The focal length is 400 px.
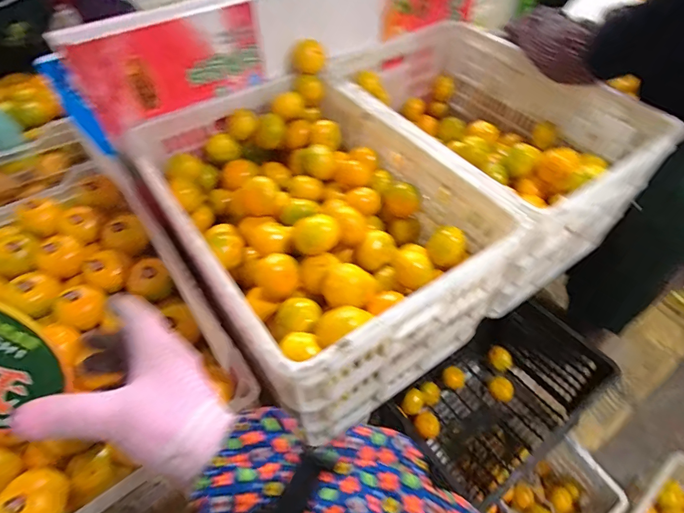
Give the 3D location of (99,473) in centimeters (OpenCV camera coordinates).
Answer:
(-28.8, 25.8, 47.8)

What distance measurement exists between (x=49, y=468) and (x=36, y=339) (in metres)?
0.313

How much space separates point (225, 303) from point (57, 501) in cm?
28.4

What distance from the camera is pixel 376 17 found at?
0.857 metres

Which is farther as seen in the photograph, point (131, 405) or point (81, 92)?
point (81, 92)

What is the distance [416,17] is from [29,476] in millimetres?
1061

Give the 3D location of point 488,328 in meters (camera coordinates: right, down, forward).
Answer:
(0.472, 0.230, 1.276)

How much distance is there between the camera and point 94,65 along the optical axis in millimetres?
589

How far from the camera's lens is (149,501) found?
1.967ft

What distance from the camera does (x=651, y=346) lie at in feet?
4.547

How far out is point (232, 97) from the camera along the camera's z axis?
2.601ft

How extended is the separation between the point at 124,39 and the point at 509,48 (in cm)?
84.3

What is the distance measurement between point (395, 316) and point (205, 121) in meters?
0.568

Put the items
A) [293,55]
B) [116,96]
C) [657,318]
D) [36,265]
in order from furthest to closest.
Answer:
1. [657,318]
2. [293,55]
3. [116,96]
4. [36,265]

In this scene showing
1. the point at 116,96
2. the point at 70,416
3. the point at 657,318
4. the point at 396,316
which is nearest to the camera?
the point at 70,416

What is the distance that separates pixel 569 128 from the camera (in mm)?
919

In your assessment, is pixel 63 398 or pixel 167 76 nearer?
pixel 63 398

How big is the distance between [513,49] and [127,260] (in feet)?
3.171

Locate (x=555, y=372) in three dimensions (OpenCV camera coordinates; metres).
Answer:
(0.624, 0.338, 1.157)

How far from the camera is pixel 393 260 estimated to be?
25.77 inches

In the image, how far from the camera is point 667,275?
0.890 meters

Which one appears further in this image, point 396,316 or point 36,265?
point 36,265

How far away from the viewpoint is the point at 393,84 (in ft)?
3.381
